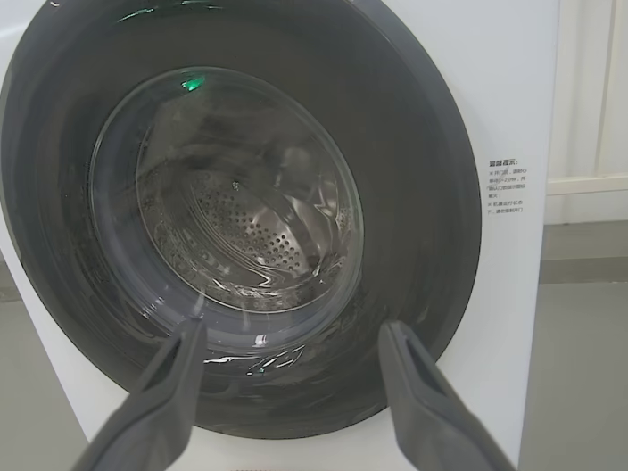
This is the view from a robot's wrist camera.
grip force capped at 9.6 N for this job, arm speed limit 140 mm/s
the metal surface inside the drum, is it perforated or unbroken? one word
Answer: perforated
What distance is the surface at (370, 24) from the camera at?
Answer: Approximately 0.330 metres
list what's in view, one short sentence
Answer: A white washing machine with a round dark-rimmed door, two grey gripper fingers, a grey floor and a pale panelled surface at the right.
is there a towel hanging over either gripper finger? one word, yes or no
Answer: no
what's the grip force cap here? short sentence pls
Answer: The grip force is capped at 9.6 N.
